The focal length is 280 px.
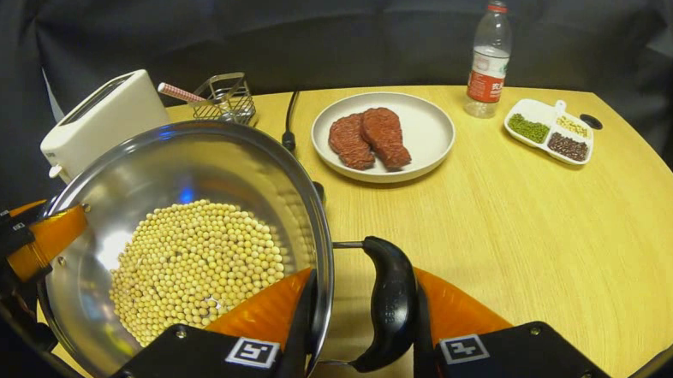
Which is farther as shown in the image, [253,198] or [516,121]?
[516,121]

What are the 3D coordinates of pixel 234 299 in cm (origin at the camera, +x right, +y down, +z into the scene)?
(-7.4, 9.3, 17.5)

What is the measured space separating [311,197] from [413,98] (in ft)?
1.17

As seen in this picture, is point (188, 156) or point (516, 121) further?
point (516, 121)

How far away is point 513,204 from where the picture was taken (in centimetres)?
28.7

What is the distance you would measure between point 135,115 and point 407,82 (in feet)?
1.69

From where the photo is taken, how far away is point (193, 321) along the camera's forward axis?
0.530 feet

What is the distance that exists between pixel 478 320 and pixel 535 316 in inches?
7.73

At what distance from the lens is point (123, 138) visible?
0.30m

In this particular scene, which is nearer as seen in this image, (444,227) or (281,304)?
(281,304)

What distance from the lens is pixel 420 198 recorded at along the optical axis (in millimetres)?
319

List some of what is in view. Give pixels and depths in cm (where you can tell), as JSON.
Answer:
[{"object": "matching handle", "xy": [390, 303], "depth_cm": 10.3}, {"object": "white plate", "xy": [433, 136], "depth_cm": 38.1}, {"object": "wooden table", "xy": [531, 247], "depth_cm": 24.3}, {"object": "clear bottle", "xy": [488, 60]}, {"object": "divided dish", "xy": [550, 131], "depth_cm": 34.0}]

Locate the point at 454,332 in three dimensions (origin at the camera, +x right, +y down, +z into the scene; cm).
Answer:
(4.0, 5.9, 7.9)

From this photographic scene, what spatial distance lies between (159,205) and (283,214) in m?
0.14

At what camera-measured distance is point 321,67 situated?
0.51 m

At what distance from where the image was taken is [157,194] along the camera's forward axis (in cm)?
23.0

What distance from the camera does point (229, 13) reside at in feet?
1.36

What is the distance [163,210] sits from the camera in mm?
232
